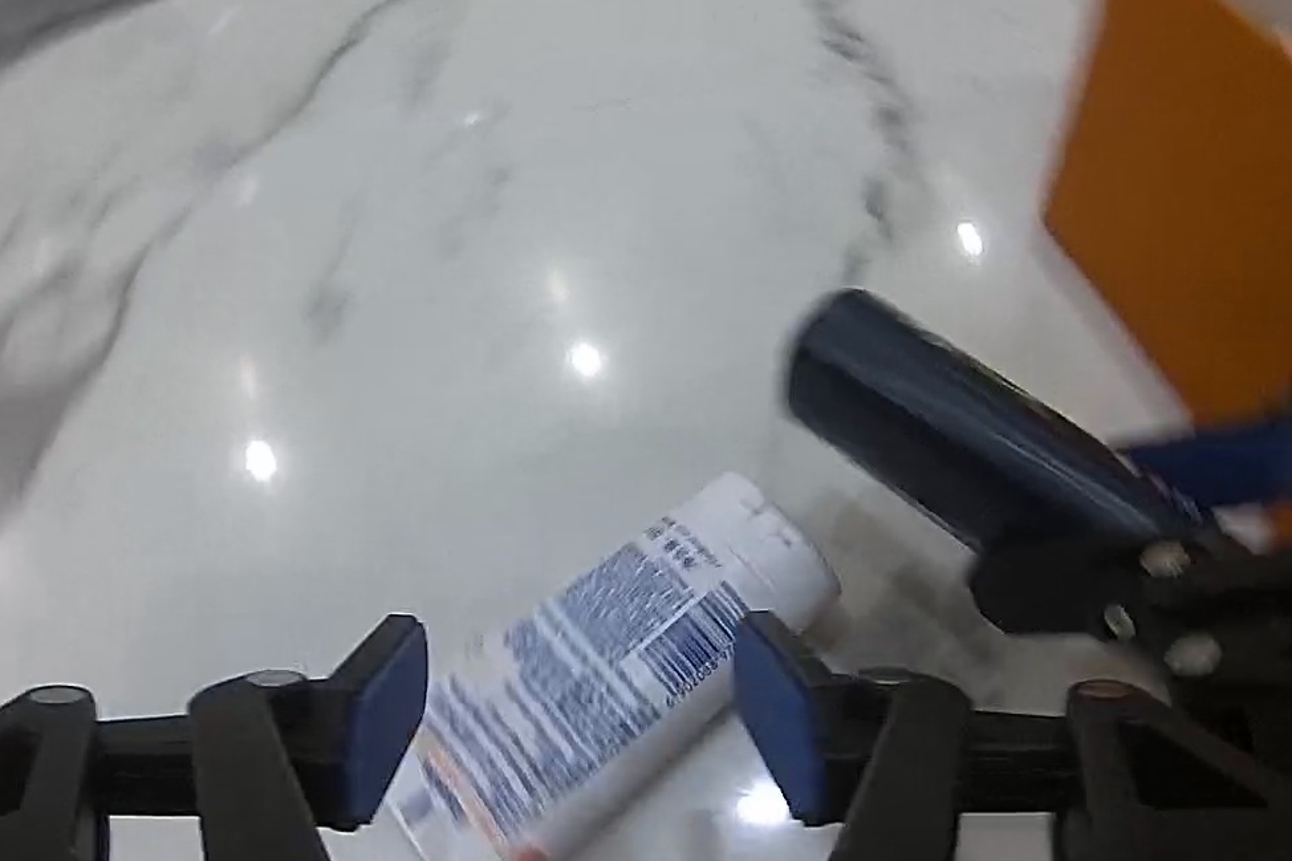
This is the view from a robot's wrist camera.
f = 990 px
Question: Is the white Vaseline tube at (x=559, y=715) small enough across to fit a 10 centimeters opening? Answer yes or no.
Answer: yes

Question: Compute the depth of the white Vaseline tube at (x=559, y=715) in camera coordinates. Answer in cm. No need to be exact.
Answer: That's 21 centimeters.

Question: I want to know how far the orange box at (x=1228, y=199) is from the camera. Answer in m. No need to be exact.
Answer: Roughly 0.22 meters.

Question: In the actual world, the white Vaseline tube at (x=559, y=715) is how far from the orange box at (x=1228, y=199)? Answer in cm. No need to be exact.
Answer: 21 centimeters

